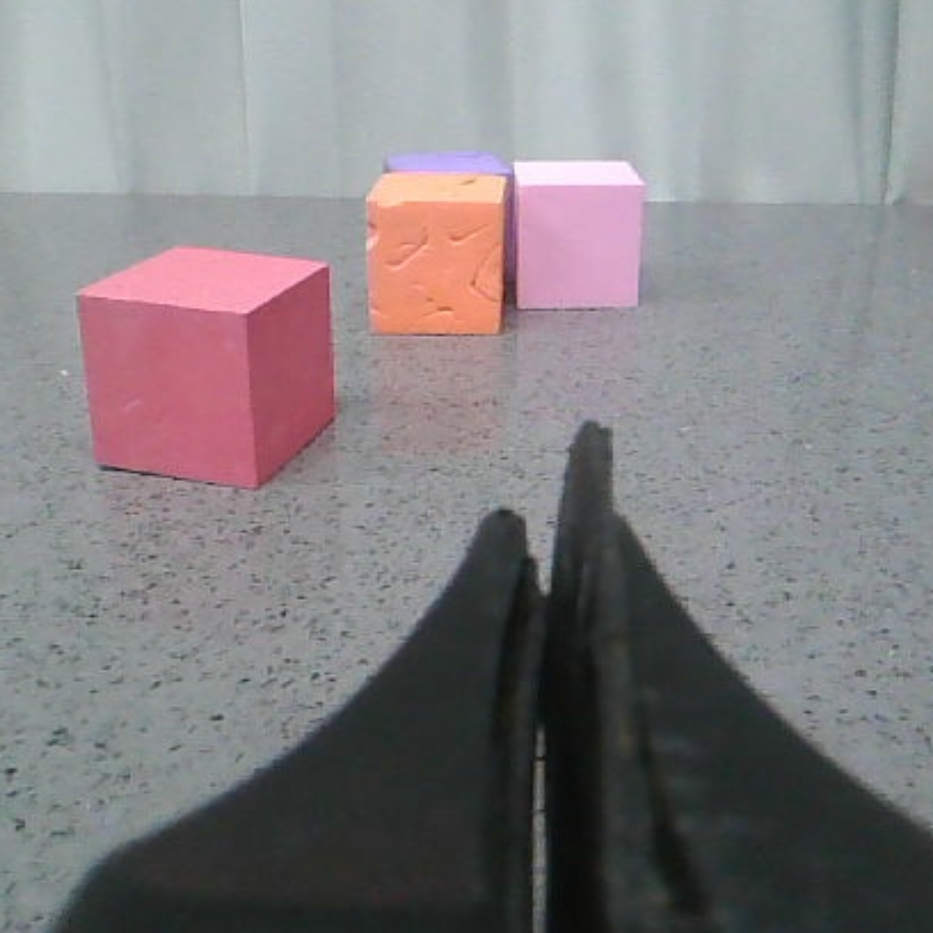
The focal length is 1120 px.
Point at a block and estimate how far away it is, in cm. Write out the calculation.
Pixel: (206, 341)
Edges: (85, 367), (332, 367)
Span in pixels = 332 − 85 = 247 px
Actual span ≈ 8.2 cm
Depth = focal length × actual span / span in pixels = 1120 × 8.2 / 247 = 37.2 cm
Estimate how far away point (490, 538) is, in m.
0.11
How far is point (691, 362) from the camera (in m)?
0.48
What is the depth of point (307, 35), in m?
0.75
